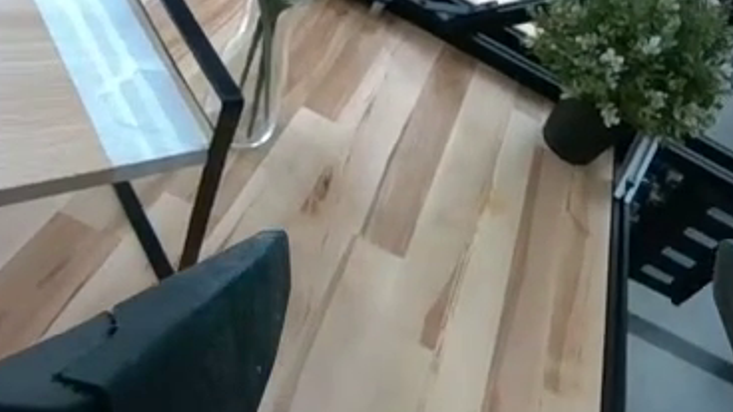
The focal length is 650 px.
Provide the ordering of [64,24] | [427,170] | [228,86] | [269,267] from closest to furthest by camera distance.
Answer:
[269,267] → [228,86] → [64,24] → [427,170]

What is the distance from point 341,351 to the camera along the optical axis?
447mm

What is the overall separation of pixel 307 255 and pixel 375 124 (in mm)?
163

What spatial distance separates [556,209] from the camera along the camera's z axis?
2.011ft

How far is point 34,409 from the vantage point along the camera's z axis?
0.056m

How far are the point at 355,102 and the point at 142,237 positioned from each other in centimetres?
23.8

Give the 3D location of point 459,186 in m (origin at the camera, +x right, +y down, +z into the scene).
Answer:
(0.085, -0.018, 0.583)

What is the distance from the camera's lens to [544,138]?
0.674 meters

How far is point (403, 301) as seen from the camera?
1.599ft

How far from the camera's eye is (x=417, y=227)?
0.536 meters

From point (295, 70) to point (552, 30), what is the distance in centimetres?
24.0

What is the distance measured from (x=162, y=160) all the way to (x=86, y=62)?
6.5cm

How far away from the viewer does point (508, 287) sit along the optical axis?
0.531 m

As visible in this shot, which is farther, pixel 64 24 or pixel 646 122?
pixel 646 122

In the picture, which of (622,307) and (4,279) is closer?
(4,279)

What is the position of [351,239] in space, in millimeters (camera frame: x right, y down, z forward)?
(-10, 25, 506)

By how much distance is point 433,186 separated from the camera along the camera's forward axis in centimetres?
57.2

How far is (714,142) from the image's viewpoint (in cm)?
76.4

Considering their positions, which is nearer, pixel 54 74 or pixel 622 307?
pixel 54 74

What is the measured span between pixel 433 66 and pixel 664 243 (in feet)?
1.290

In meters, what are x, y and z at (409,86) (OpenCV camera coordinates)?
(0.044, -0.121, 0.647)

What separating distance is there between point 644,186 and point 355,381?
1.402ft

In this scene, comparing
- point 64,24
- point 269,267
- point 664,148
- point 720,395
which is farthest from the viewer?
point 720,395
